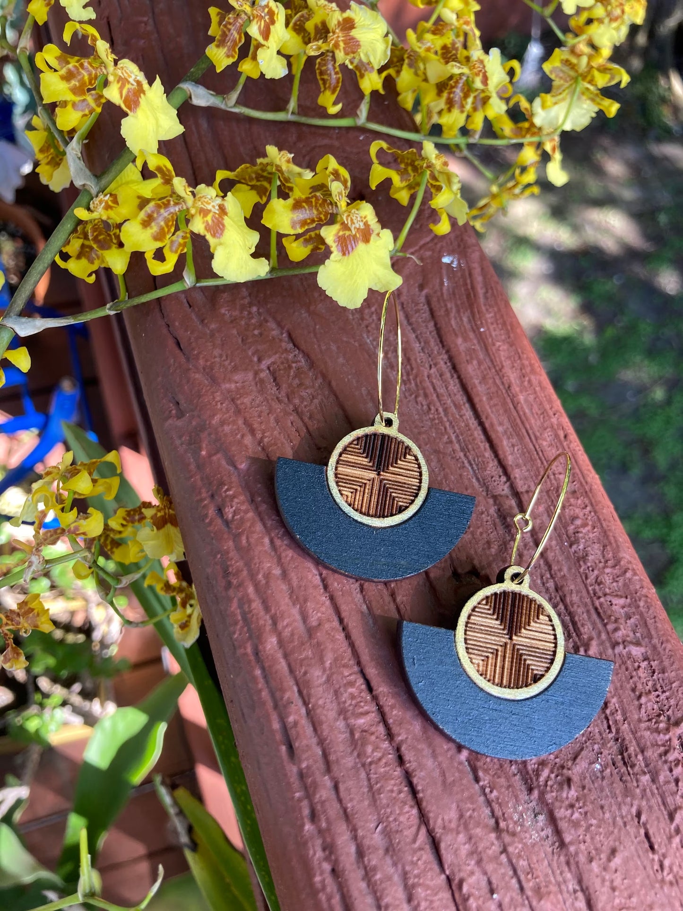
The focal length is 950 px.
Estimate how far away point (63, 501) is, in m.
0.23
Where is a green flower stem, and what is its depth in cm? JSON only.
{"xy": [383, 128], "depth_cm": 22.4}
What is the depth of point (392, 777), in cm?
18.0
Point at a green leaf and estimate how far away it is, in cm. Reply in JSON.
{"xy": [108, 510], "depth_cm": 29.0}
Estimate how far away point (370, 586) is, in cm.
19.5
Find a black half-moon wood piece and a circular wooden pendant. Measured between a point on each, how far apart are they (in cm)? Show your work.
Black half-moon wood piece: at (498, 712), depth ~ 18.9 cm
Circular wooden pendant: at (510, 639), depth ~ 19.6 cm
Gap across the image ~ 1.4 cm
Depth gap = 19.6 - 18.9 = 0.7 cm
Total distance = sqrt(gap across the image**2 + depth gap**2) = sqrt(1.4**2 + 0.7**2) = 1.6 cm
